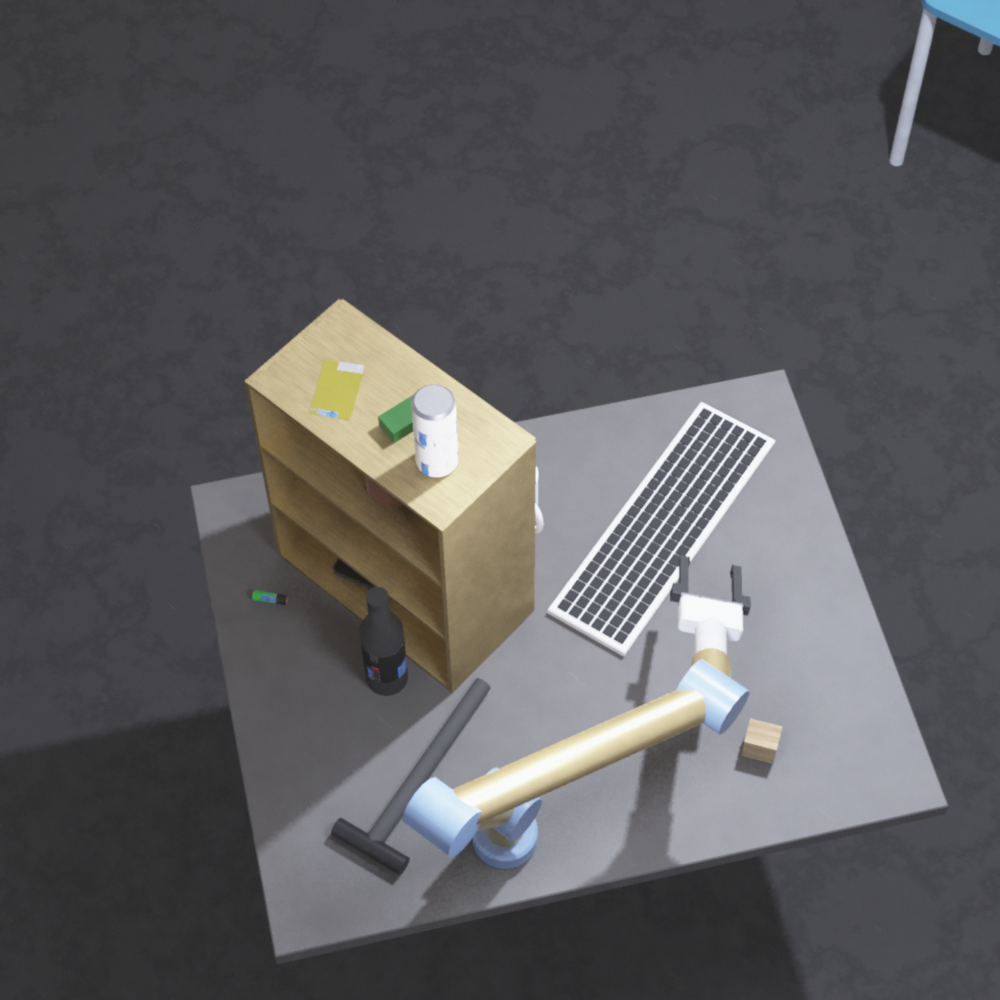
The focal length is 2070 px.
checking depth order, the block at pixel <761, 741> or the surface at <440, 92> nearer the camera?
block at pixel <761, 741>
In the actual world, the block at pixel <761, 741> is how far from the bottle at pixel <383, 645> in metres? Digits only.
0.53
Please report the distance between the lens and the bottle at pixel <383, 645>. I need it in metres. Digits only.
2.80
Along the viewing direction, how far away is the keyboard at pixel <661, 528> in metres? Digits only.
3.05
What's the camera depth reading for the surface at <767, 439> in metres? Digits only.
3.13
